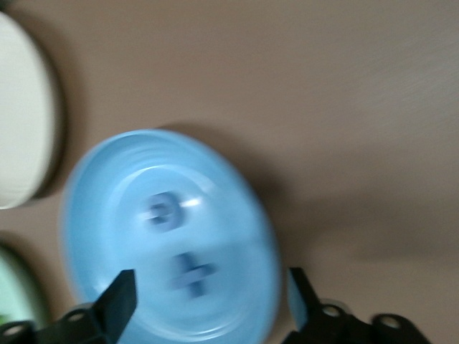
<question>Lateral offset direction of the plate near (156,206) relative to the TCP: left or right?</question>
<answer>Confirmed: left.</answer>
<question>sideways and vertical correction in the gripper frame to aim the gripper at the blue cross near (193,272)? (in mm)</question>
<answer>Go 18 mm left and 25 mm down.</answer>
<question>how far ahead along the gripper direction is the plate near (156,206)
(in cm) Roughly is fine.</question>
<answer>It's 7 cm.</answer>
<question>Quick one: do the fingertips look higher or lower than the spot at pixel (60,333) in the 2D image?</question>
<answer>In the 2D image, the fingertips appear higher than the spot at pixel (60,333).</answer>
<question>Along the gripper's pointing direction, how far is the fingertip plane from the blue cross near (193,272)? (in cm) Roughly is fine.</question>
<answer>5 cm forward.</answer>
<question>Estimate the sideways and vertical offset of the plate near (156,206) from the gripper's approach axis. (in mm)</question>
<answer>Move 49 mm left and 26 mm up.</answer>
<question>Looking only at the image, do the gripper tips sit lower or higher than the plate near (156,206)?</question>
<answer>In the image, the gripper tips appear lower than the plate near (156,206).</answer>
